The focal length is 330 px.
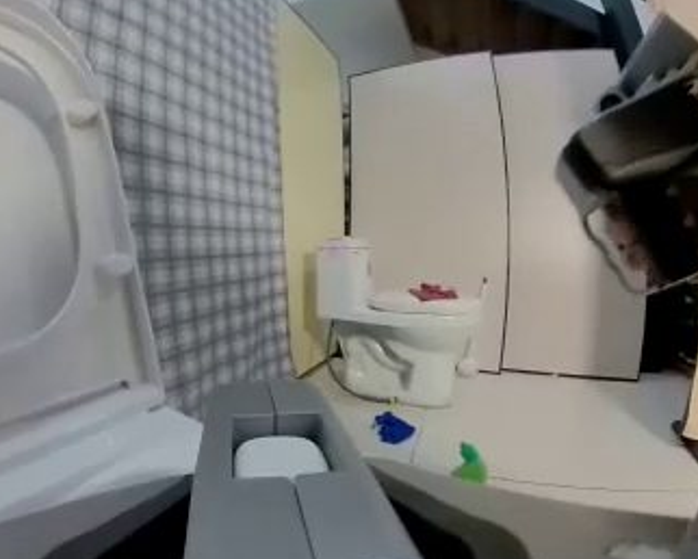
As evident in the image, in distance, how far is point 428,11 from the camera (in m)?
2.419

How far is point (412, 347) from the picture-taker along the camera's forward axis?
4.208ft

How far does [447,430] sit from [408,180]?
127.4 cm

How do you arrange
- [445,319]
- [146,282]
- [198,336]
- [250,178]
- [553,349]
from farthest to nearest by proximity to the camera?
1. [553,349]
2. [445,319]
3. [250,178]
4. [198,336]
5. [146,282]

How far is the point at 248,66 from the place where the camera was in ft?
3.189

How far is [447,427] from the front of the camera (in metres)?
1.114

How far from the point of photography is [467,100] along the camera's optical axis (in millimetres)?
1714

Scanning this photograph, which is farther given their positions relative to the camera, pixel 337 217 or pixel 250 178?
pixel 337 217

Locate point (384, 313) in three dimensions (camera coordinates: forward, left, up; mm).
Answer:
(1238, -134, -124)

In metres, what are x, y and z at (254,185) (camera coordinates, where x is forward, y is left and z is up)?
(1.032, 0.300, 0.317)

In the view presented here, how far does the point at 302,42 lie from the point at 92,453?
1.721m

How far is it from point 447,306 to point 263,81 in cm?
103.4

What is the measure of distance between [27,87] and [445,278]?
1.778 m

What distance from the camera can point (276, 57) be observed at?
114.5 cm

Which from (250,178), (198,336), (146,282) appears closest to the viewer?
(146,282)

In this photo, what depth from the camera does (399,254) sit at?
1.842m

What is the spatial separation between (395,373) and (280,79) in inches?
50.06

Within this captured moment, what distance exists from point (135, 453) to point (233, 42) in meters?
1.156

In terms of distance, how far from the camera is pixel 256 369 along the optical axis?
1.065m

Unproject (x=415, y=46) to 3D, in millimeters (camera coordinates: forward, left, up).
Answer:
(2742, -694, 2102)

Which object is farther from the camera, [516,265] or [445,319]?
[516,265]

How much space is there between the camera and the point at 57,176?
267 mm

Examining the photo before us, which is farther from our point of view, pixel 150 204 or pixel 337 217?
pixel 337 217
